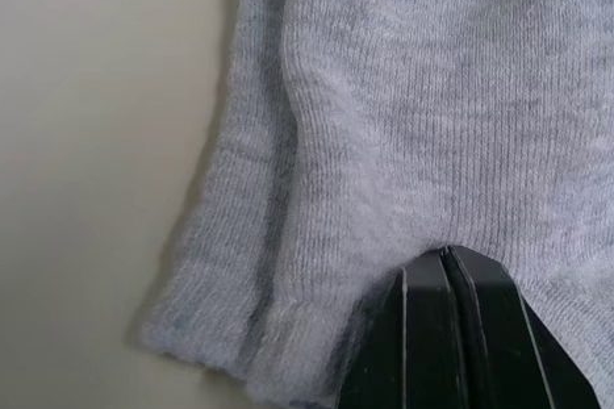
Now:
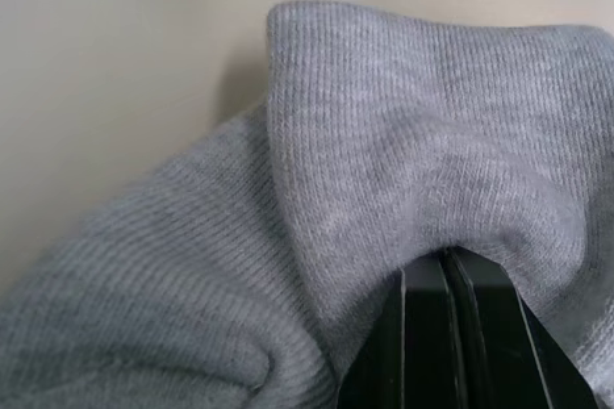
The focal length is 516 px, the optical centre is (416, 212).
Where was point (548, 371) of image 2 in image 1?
on the gripper
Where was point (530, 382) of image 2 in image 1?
on the gripper
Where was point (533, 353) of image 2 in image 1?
on the gripper
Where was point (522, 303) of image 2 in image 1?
on the gripper
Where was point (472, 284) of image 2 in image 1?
on the gripper
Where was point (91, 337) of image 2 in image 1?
out of view
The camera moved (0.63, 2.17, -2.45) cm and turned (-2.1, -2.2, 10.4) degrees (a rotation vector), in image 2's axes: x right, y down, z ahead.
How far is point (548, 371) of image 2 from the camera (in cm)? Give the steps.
Same point in image 1: it moves with the camera, so can't triangulate
Depth ≈ 6.4 cm
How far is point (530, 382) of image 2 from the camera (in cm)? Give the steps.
Same point in image 1: it moves with the camera, so can't triangulate
Depth ≈ 6.2 cm
